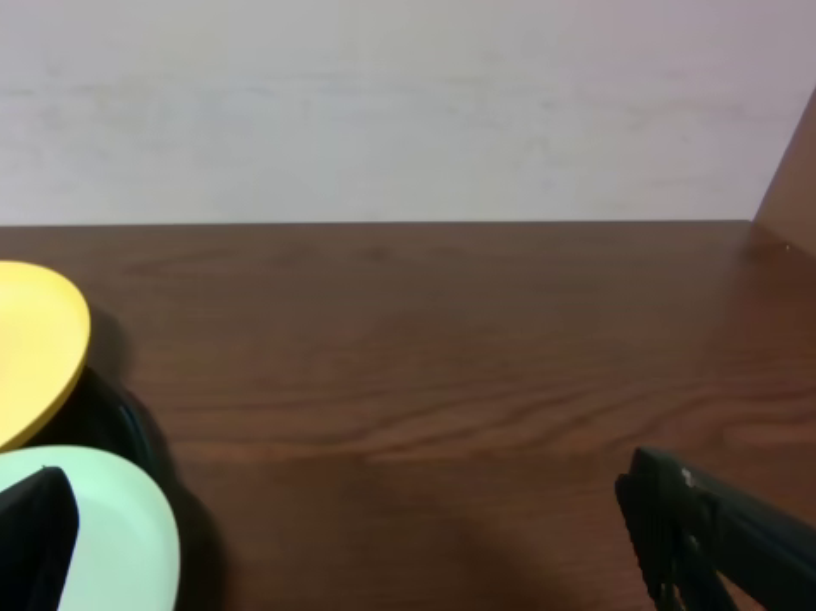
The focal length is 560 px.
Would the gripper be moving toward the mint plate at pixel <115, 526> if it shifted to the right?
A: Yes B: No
B: No

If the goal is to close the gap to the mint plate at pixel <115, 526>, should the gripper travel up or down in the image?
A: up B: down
B: down

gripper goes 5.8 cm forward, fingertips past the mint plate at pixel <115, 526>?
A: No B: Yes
A: No

